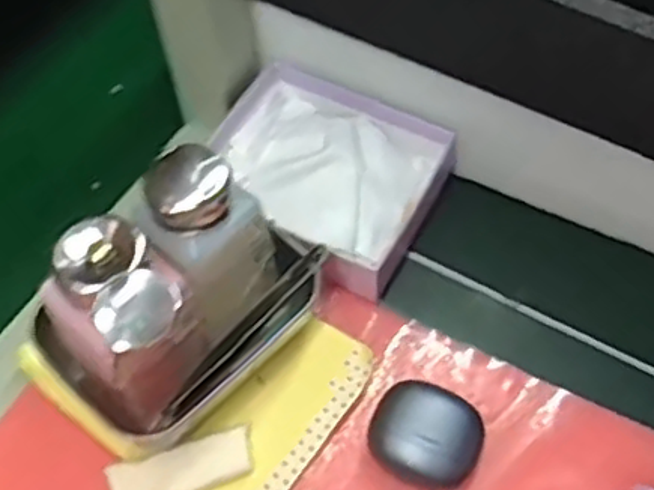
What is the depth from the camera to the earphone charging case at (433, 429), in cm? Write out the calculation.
Edges: (374, 410), (477, 461)
Actual span across the view: about 5.9 cm
Apparent span = sqrt((477 - 374)^2 + (461 - 410)^2) = 115 px
Focal length: about 850 px
Distance = focal length * actual span / apparent span = 850 * 5.9 / 115 = 43.6 cm
